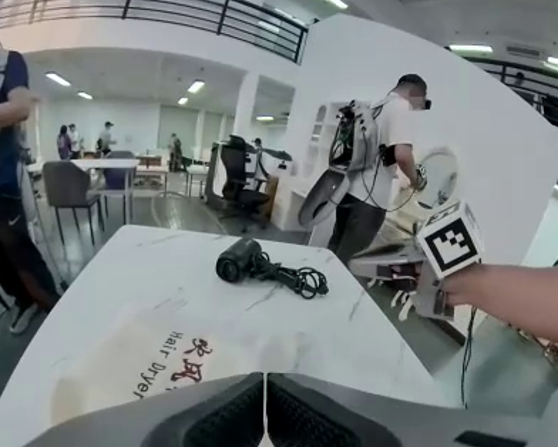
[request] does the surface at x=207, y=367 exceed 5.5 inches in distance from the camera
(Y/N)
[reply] Y
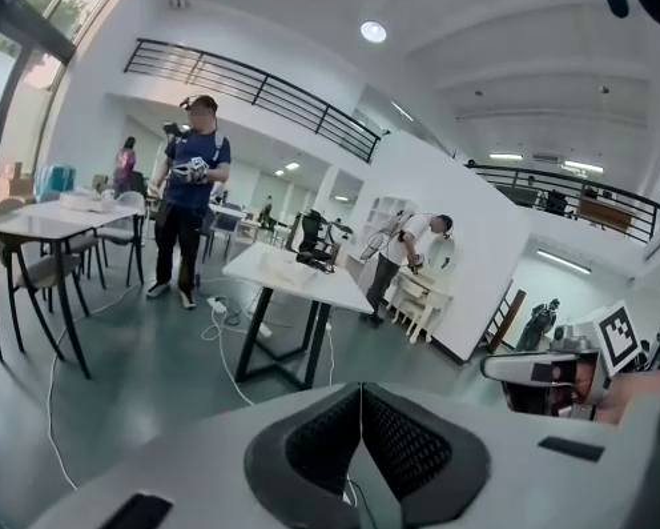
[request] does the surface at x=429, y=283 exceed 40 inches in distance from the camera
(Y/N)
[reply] Y
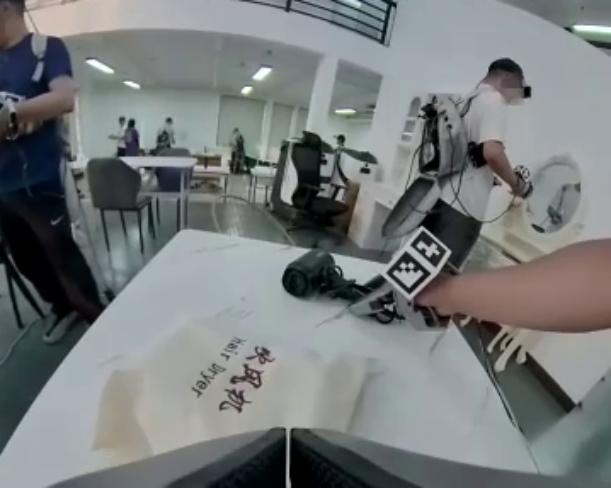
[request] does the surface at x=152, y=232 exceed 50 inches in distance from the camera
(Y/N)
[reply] Y
